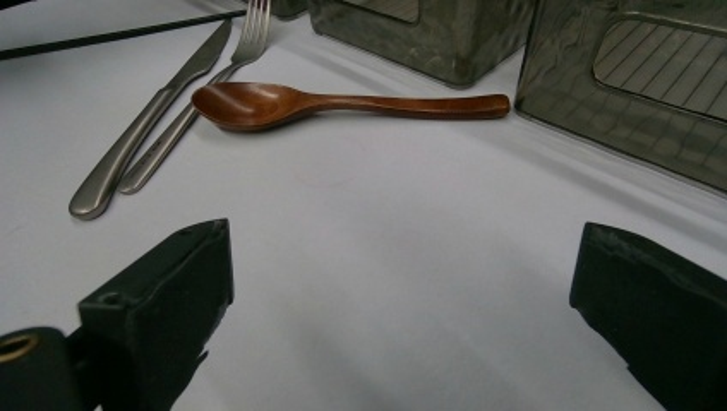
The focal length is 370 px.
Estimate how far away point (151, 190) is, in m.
0.20
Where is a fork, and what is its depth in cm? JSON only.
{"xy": [256, 26], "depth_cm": 31.0}
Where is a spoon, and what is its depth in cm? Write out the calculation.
Location: (244, 107)
Opposite edges: (196, 107), (508, 107)
Size in the image = 508 − 196 = 312 px
Real size ≈ 17.6 cm
Distance from the camera = focal length × real size ÷ size in the image = 370 × 17.6 ÷ 312 = 20.9 cm
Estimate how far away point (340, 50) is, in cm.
27.4
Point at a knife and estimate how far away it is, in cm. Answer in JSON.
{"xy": [90, 201], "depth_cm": 19.1}
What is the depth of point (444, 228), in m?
0.16
